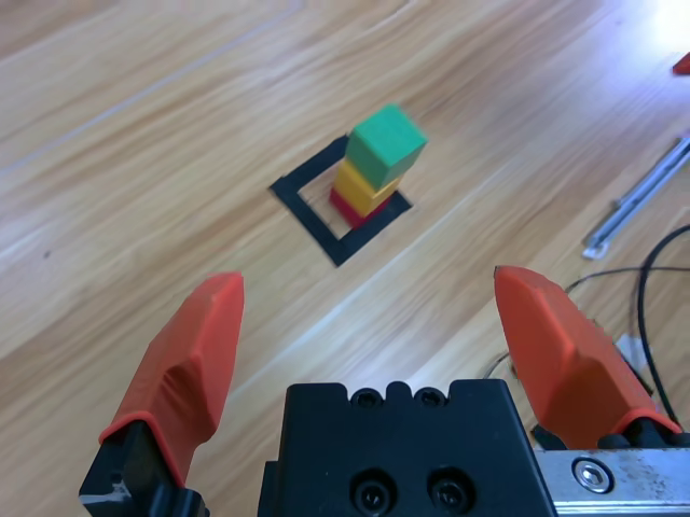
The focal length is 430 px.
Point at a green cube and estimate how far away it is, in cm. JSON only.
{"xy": [384, 145], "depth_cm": 30.2}
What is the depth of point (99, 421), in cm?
33.3
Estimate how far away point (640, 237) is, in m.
0.455
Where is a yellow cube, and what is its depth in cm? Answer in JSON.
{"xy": [350, 185], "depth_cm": 35.1}
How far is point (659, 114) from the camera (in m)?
0.508
